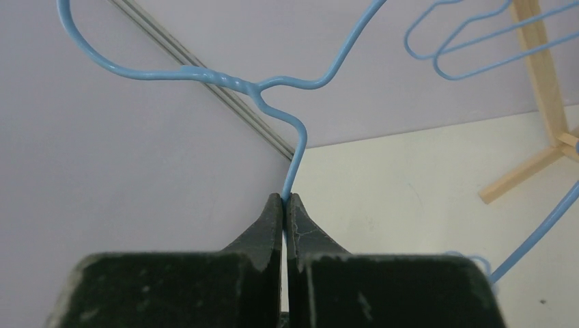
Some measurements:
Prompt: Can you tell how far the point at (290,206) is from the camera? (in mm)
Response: Approx. 123 mm.

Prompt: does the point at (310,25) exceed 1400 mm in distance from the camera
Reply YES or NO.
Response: NO.

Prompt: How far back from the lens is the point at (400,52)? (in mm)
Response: Approx. 544 mm.

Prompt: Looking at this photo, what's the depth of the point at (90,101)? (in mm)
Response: Approx. 656 mm.

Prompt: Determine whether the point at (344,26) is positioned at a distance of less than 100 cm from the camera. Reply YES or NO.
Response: YES.

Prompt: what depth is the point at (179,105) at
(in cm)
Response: Approx. 78.9 cm.

